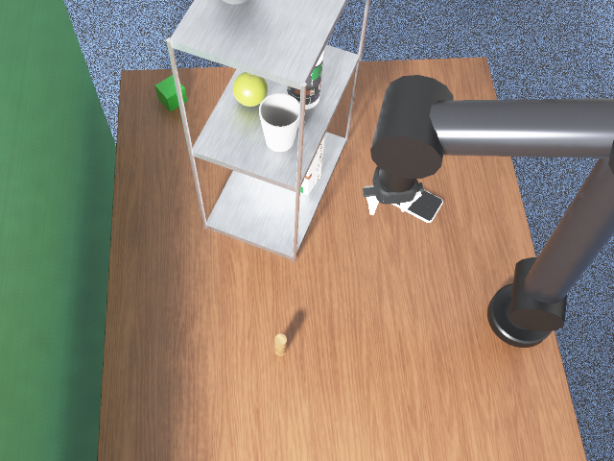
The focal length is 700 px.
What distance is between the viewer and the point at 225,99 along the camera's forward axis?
1342 millimetres

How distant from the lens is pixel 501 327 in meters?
1.439

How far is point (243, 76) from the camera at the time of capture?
129.5cm

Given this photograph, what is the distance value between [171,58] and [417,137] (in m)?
0.396

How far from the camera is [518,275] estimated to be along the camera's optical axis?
1372 millimetres

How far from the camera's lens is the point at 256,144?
4.254 feet

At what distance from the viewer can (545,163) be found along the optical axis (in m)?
2.495

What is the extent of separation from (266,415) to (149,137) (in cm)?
71.9

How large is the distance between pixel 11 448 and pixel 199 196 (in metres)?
0.584

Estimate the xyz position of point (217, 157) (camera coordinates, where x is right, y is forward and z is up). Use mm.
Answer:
(-166, 1281, 135)

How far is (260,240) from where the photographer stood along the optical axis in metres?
1.531

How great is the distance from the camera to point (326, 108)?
1342 millimetres

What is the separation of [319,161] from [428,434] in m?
0.611

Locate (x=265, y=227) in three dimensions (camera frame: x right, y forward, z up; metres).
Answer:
(-0.093, 1.547, 0.008)

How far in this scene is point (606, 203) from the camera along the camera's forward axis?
997 mm

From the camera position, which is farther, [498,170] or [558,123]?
[498,170]

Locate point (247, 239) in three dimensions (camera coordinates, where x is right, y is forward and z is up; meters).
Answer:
(-0.132, 1.531, -0.020)

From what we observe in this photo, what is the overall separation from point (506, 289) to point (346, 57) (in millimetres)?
587

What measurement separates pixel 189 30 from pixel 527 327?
854 mm
